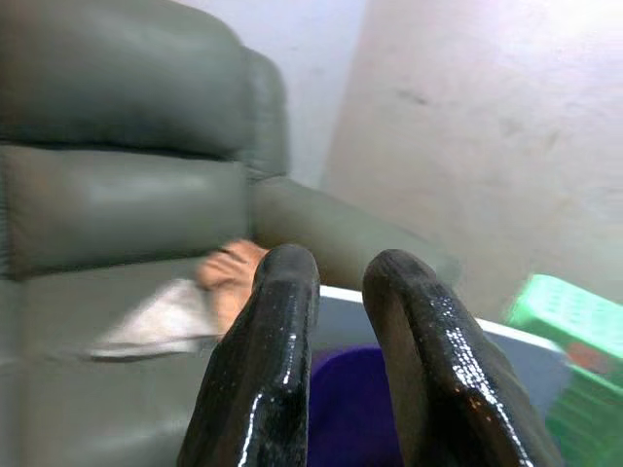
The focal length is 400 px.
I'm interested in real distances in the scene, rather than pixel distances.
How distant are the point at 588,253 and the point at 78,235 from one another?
3.707 feet

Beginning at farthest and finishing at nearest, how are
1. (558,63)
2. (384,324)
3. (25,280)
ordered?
(558,63)
(25,280)
(384,324)

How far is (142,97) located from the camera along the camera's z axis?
832 millimetres

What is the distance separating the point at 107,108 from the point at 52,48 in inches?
5.77

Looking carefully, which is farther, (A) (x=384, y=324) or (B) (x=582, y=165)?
(B) (x=582, y=165)

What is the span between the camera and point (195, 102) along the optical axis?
2.912ft

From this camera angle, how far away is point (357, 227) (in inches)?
35.43

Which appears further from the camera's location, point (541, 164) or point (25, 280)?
point (541, 164)

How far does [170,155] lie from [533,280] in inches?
33.58

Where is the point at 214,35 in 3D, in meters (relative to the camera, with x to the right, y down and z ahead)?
(-0.240, -0.468, 0.931)

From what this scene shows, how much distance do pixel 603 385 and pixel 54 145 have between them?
1113 mm

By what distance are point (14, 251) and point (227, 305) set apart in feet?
1.460

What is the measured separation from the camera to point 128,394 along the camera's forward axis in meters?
0.520

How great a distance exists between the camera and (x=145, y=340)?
63.1 centimetres

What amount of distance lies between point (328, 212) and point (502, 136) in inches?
21.11

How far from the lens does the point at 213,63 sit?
2.985 ft

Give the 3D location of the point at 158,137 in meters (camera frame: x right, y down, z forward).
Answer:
(-0.355, -0.213, 0.885)

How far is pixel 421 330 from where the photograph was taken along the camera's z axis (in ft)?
0.217

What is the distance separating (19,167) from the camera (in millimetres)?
789

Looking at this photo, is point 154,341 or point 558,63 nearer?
point 154,341

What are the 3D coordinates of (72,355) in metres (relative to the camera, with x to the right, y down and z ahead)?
(-0.355, 0.180, 0.570)

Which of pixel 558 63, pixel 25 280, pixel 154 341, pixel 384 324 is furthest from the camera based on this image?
pixel 558 63

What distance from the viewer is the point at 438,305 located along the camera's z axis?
70mm
